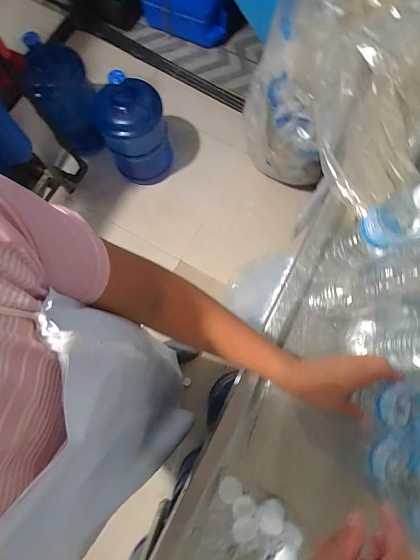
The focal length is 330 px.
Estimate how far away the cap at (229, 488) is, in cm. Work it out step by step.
Opposite edges: (230, 476), (230, 504)
Actual span ~ 4.0 cm
Span in pixels = 504 - 476 = 28 px
Depth = focal length * actual span / span in pixels = 330 * 4.0 / 28 = 47.1 cm
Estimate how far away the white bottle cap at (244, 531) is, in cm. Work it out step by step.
Opposite edges: (244, 516), (244, 543)
Actual span ~ 3.8 cm
Span in pixels = 543 - 516 = 27 px
Depth = focal length * actual span / span in pixels = 330 * 3.8 / 27 = 46.4 cm
